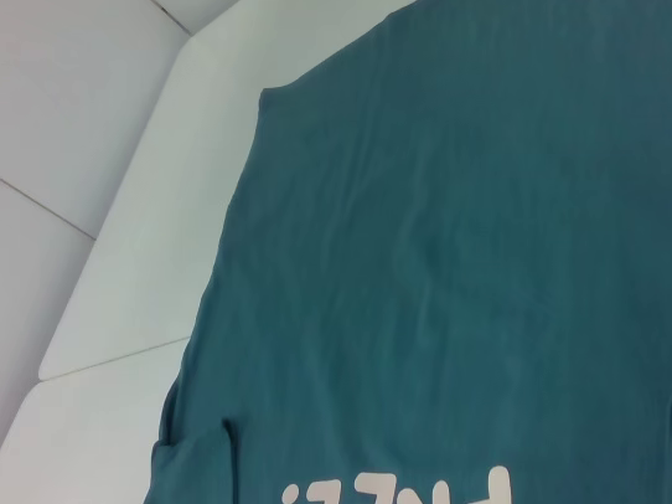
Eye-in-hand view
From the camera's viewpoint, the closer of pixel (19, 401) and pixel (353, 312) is pixel (353, 312).
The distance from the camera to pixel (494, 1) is 609 mm.
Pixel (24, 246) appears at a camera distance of 954 mm.
